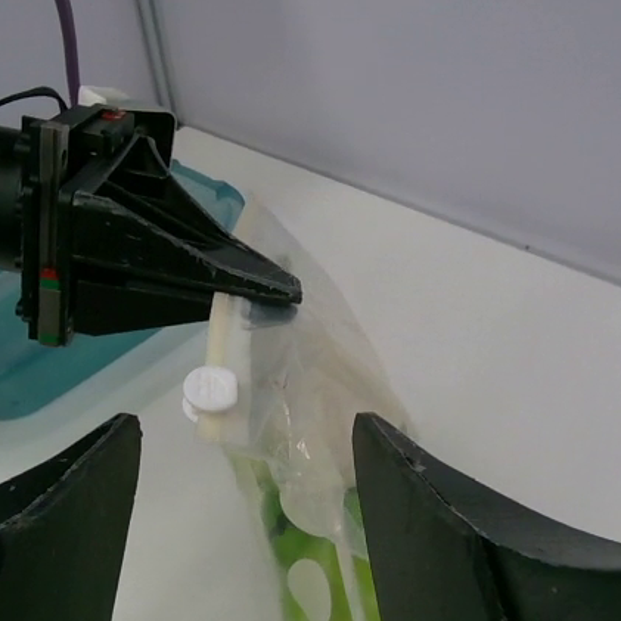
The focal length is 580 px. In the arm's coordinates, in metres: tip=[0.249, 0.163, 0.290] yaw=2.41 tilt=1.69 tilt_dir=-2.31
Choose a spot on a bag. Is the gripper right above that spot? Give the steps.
Bag: at (280, 390)
Spot straight below the gripper: (246, 438)
Error right in the picture ≈ 0.009 m
Error up in the picture ≈ 0.026 m
Picture right, in the arm's axes = (cos(yaw), sin(yaw)) = (cos(2.41), sin(2.41)) = (-0.744, 0.668)
Picture up, in the arm's axes = (-sin(yaw), cos(yaw)) = (-0.668, -0.744)
Move = error right × picture right + error up × picture up = 0.009 × (-0.744, 0.668) + 0.026 × (-0.668, -0.744) = (-0.024, -0.013) m
Goal = tip + move = (0.249, 0.163) + (-0.024, -0.013) = (0.225, 0.150) m
Length of the move = √((-0.024)² + (-0.013)²) = 0.027 m
Lined up (within 0.02 m)? 0.027 ≥ 0.02, so no
